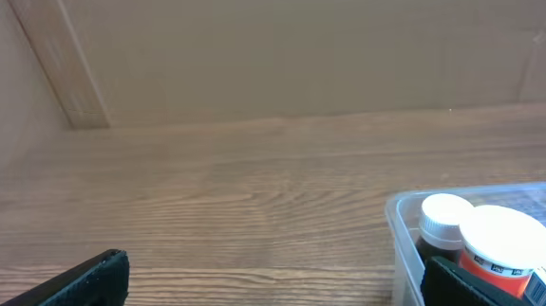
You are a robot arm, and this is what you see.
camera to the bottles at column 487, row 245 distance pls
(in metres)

0.128 m

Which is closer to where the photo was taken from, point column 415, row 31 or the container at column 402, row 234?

the container at column 402, row 234

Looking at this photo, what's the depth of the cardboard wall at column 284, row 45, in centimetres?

53.9 cm

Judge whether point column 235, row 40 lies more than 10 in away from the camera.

yes

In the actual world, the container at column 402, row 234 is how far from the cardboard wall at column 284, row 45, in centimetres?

42.6 cm

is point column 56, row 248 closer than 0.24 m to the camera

no

